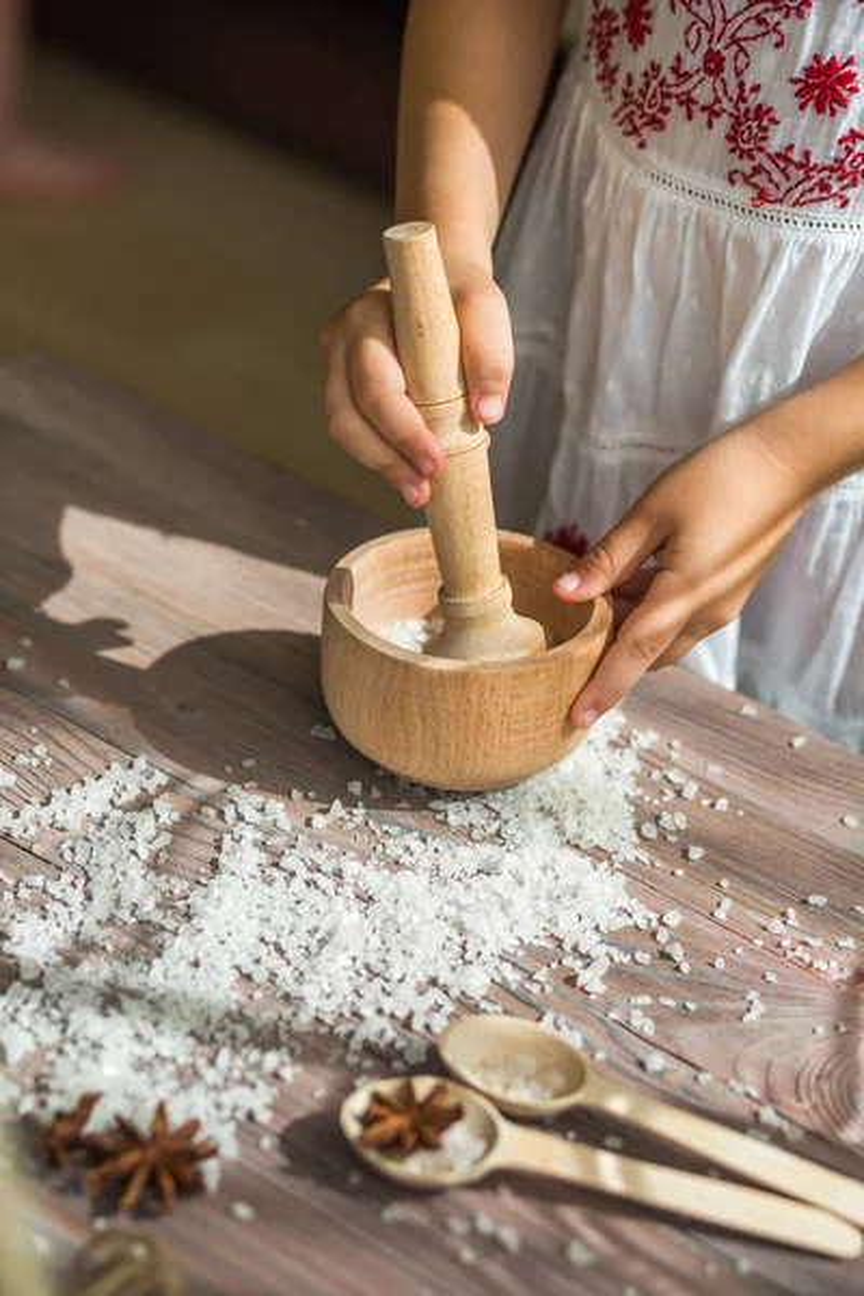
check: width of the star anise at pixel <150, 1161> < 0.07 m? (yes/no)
Yes.
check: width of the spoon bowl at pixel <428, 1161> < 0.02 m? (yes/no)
No.
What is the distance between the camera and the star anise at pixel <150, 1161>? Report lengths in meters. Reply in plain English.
From where the picture was taken, the star anise at pixel <150, 1161> is about 0.69 m away.
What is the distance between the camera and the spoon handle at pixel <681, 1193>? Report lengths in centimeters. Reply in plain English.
The spoon handle at pixel <681, 1193> appears at a camera distance of 69 cm.
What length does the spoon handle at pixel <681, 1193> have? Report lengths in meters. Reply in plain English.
The true length of the spoon handle at pixel <681, 1193>, not its pixel size, is 0.11 m.
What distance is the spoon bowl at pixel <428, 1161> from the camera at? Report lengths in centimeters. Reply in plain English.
Measured from the camera, the spoon bowl at pixel <428, 1161> is 70 cm away.
